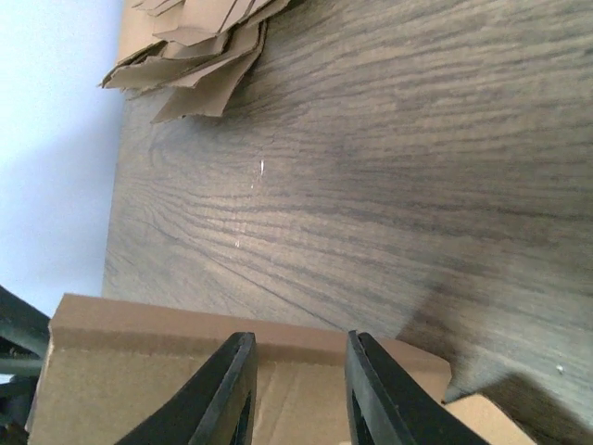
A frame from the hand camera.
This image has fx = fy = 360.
Work out how far left or right the shallow brown cardboard box near column 120, row 356 is from the claw. [meters] -> left 0.045 meters
Quick one: depth of the shallow brown cardboard box near column 120, row 356, in meters? -> 0.089 meters
